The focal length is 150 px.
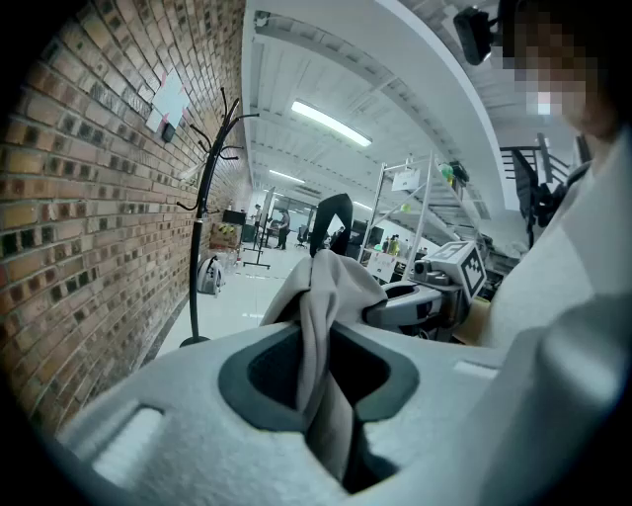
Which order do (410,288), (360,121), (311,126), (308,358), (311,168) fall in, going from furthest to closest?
(311,168)
(311,126)
(360,121)
(410,288)
(308,358)

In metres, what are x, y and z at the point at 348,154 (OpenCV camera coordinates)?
(0.740, -2.245, 3.050)

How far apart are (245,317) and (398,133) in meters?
3.400

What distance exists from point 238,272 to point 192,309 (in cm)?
187.1

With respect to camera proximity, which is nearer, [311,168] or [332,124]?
[332,124]

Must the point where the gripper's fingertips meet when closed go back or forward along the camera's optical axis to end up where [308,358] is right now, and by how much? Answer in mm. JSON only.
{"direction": "back", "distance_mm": 21}

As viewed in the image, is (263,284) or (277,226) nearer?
(263,284)

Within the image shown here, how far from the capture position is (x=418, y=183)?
3.727 feet

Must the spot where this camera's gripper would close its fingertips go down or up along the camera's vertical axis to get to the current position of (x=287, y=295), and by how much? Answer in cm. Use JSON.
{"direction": "up", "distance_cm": 2.2}

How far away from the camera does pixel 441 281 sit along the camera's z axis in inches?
6.70

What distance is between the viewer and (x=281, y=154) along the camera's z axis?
368.6cm

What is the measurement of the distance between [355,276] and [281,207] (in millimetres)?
4793

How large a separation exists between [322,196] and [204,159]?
169.29 inches

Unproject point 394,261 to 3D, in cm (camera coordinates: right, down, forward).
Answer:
(69.2, 8.5, 122.6)

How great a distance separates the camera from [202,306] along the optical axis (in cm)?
137.9

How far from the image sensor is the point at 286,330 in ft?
0.282

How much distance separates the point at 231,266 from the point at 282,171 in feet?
11.147

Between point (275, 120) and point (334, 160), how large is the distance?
1.828 m

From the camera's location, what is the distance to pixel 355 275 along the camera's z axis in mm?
129

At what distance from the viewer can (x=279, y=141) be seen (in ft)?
10.356

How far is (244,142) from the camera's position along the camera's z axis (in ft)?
7.712

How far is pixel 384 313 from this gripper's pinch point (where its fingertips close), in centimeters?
6.1

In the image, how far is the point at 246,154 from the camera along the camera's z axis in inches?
116.53

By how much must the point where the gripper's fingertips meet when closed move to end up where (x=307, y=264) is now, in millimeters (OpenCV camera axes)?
(-14, -44, 4)

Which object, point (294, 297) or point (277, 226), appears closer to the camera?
point (294, 297)

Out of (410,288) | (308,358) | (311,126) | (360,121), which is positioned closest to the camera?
(308,358)

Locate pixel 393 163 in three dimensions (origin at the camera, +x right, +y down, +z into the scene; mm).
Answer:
(1688, -1926, 2762)
